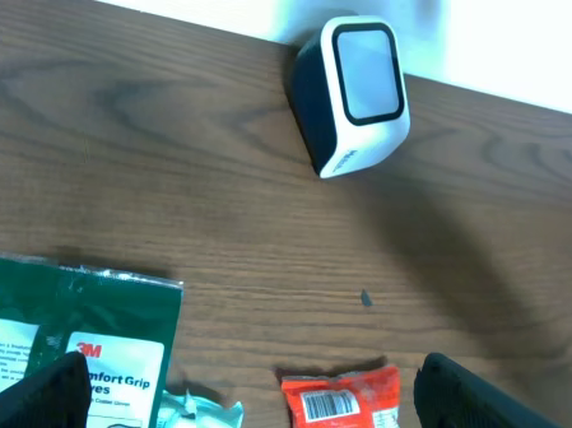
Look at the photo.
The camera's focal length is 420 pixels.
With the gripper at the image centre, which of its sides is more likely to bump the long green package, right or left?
left
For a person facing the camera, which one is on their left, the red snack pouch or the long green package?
the red snack pouch
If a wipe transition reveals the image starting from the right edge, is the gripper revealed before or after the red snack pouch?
after
